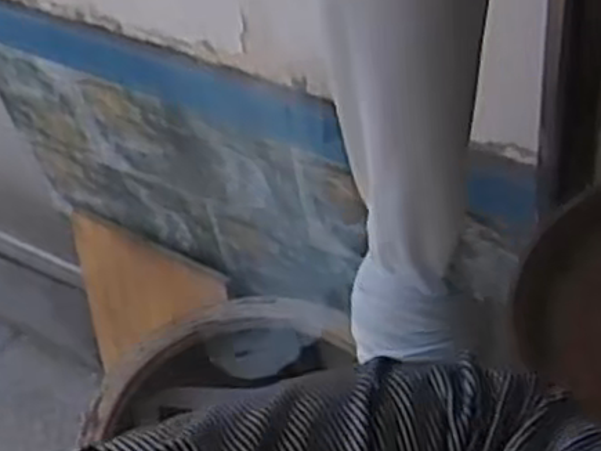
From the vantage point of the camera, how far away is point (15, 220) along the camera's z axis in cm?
217.8

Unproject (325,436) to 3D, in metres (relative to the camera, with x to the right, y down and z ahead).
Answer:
(0.008, 0.065, 0.291)

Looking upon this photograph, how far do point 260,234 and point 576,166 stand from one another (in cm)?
60.1

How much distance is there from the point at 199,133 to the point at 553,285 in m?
0.64

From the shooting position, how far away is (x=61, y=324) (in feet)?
7.23

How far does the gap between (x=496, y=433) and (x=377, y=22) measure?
0.566ft

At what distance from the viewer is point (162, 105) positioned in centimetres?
139.4

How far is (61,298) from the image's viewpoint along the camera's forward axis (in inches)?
87.54

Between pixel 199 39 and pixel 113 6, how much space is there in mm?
135

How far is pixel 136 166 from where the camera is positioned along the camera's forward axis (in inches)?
60.80

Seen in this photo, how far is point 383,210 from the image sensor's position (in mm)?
468

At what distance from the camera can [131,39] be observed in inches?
52.53

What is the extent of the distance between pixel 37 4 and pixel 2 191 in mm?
840

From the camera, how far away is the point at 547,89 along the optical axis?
0.92m

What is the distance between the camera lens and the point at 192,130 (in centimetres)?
138.1

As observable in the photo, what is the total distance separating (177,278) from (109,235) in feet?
0.48

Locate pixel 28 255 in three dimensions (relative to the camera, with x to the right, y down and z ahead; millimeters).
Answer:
(-613, 70, 2220)

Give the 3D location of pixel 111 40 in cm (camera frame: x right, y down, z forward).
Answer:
(-25.9, -25.3, 135.9)
